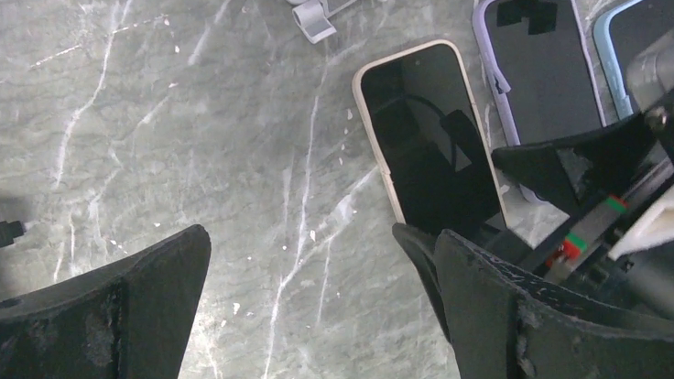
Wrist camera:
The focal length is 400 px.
required lateral move for the blue-cased phone seen at (630, 27): Right.
depth at the blue-cased phone seen at (630, 27): 286 millimeters.
gripper advance to level with the dark phone seen at (414, 90): 128 millimeters.
side offset the dark phone seen at (414, 90): Right: 55 millimeters.
